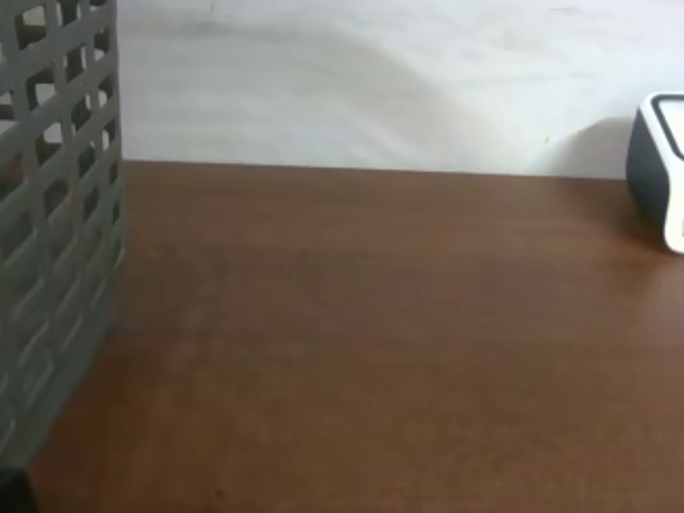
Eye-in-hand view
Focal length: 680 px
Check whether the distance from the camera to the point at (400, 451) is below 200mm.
No
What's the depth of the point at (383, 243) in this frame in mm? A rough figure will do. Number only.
504
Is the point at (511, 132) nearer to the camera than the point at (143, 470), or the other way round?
point at (143, 470)
